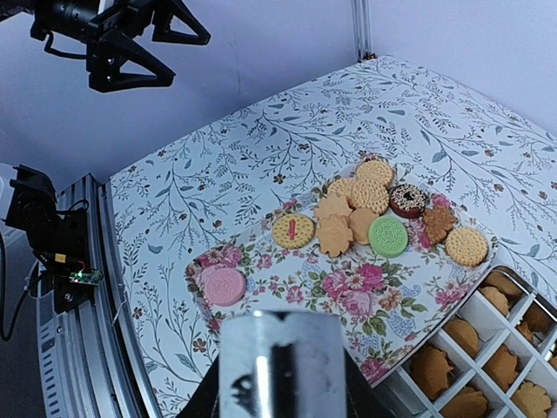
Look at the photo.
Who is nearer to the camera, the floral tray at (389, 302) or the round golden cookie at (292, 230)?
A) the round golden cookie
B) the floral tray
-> B)
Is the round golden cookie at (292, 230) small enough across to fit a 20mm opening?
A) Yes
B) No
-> B)
